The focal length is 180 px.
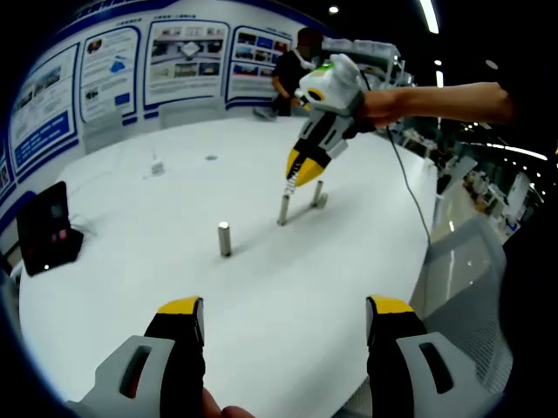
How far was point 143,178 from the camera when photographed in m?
0.38

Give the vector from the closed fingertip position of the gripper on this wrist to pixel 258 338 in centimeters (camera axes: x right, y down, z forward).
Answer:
(-3.0, 8.1, 5.6)

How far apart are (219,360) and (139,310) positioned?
0.12m

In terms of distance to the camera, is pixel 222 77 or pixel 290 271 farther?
pixel 222 77

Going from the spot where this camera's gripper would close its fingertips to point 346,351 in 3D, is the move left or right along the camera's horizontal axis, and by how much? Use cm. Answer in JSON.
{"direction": "right", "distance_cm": 7.3}

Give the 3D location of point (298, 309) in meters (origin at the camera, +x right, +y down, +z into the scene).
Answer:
(0.021, 0.119, 0.207)

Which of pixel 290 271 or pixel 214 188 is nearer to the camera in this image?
pixel 290 271

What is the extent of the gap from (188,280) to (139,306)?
0.08 m

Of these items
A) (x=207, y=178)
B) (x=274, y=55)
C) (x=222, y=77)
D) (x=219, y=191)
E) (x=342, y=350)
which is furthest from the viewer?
(x=274, y=55)

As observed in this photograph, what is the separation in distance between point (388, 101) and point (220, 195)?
1.170 feet

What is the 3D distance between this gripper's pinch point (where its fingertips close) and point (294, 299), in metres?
0.12

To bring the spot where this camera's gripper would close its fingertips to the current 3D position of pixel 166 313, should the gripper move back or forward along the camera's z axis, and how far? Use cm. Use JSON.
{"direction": "back", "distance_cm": 4.7}

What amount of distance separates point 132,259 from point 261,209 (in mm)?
254

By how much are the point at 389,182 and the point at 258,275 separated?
57.3cm

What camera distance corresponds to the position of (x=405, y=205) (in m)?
0.47

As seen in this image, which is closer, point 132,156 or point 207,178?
point 207,178

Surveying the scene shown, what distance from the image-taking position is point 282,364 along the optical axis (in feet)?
0.49

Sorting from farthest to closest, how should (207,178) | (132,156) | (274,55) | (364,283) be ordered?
1. (274,55)
2. (132,156)
3. (207,178)
4. (364,283)

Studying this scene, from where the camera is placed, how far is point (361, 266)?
274 mm

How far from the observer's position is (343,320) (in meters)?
0.20

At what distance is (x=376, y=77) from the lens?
1.73 meters

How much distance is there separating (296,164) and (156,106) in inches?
81.49

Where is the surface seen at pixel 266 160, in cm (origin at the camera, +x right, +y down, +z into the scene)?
(-4.7, -16.0, 54.4)

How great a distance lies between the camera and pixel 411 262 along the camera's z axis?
11.32 inches

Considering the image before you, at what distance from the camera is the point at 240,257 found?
0.850 feet

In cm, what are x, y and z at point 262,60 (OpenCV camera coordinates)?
(-25.6, -205.1, 184.3)

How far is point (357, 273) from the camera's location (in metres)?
0.26
